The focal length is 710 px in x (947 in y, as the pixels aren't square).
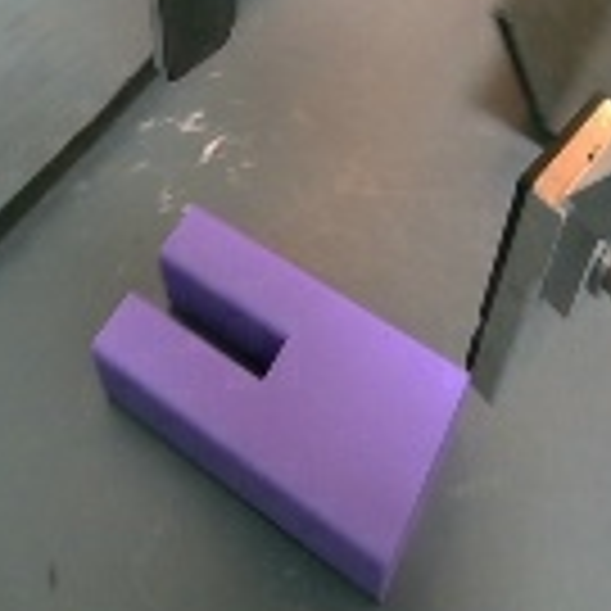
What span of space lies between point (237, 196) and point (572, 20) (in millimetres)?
142

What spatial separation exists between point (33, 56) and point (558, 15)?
200 millimetres

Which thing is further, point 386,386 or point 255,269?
point 255,269

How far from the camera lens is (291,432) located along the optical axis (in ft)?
0.64

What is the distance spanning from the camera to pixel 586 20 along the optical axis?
28.9 centimetres

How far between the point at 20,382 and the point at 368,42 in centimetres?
17.8

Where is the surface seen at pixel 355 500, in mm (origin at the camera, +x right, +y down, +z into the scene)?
(13, 38, 186)

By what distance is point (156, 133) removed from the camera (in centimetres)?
28.4

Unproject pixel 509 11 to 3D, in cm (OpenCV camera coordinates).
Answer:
(7.3, -7.9, 25.7)

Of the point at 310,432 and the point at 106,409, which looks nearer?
the point at 310,432

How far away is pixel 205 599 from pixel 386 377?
2.71 inches

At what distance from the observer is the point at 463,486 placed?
209 mm

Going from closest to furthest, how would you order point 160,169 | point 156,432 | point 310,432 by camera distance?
point 310,432
point 156,432
point 160,169

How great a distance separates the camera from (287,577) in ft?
0.65

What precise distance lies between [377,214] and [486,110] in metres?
0.06

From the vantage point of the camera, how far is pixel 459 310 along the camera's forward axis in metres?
0.24

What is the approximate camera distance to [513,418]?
0.22m

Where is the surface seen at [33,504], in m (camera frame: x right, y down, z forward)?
(-0.081, 0.045, 0.208)

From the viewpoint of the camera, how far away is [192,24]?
163 millimetres

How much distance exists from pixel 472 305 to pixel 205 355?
9.2cm

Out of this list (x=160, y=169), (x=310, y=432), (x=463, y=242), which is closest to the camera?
(x=310, y=432)

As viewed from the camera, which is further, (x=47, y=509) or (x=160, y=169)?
(x=160, y=169)

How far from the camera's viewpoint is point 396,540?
18.1 centimetres
